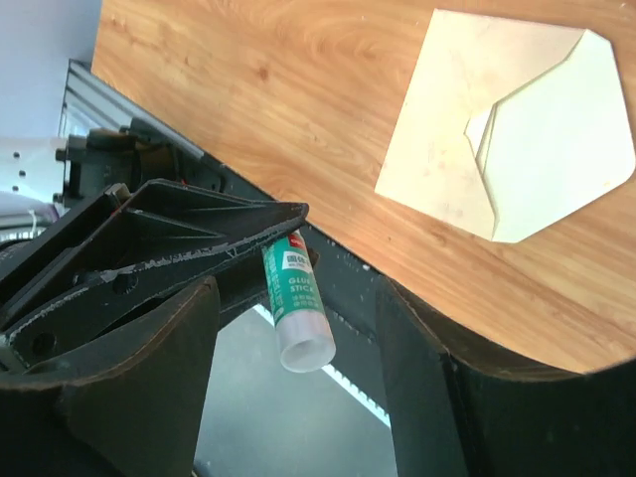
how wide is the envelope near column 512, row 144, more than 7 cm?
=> Yes.
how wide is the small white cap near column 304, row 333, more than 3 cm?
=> No.
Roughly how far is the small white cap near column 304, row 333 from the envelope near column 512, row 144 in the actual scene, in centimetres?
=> 26.4 cm.
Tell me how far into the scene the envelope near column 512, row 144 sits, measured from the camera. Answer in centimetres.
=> 32.6 cm.
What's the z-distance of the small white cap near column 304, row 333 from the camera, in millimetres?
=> 147 mm.
